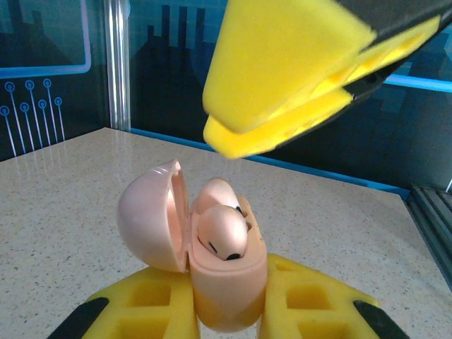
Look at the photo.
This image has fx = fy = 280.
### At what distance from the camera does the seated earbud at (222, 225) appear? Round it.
7 centimeters

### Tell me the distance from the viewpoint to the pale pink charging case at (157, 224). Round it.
6 centimeters

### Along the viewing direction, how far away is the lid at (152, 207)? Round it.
6 centimeters

